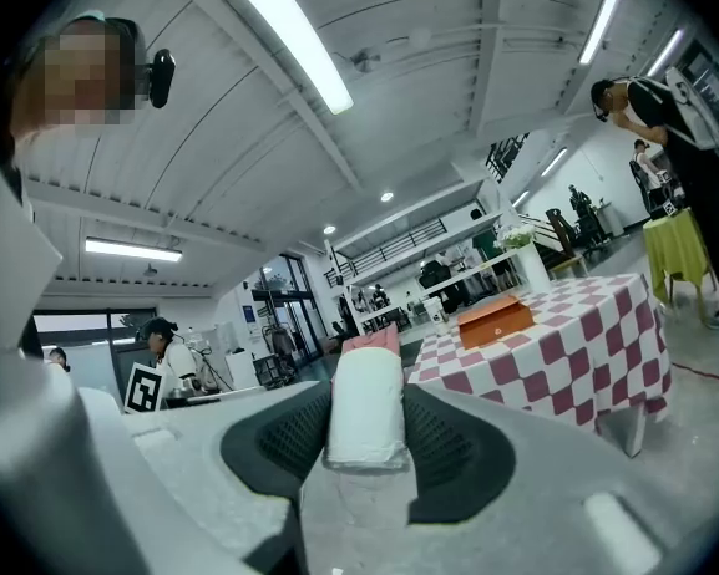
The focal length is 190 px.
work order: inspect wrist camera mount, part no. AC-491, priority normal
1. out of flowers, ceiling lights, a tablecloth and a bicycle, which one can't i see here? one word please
bicycle
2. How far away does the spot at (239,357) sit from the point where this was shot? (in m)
3.26
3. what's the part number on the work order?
the part number is AC-491.
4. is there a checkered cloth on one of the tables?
yes, there is
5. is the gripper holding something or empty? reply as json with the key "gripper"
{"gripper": "holding something"}
